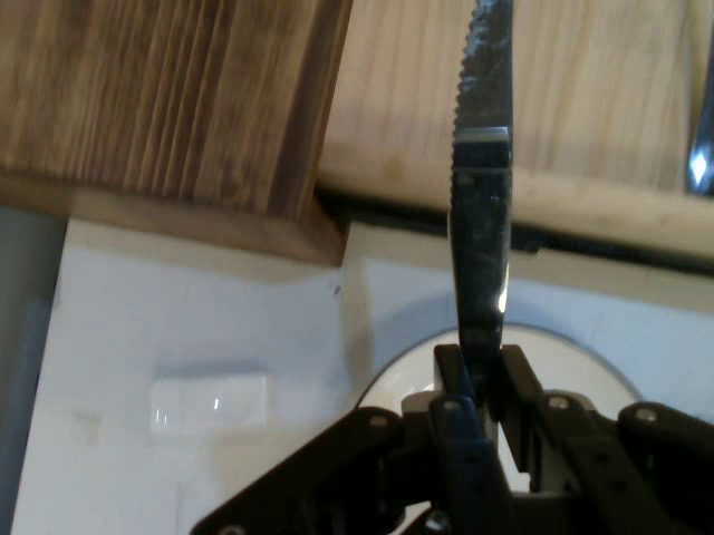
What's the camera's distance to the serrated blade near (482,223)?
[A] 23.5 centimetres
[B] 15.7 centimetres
[B] 15.7 centimetres
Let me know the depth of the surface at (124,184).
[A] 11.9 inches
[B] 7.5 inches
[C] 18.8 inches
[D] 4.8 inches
[A] 11.9 inches
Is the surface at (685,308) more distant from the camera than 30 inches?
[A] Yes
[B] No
[B] No
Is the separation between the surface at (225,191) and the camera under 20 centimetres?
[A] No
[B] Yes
[A] No
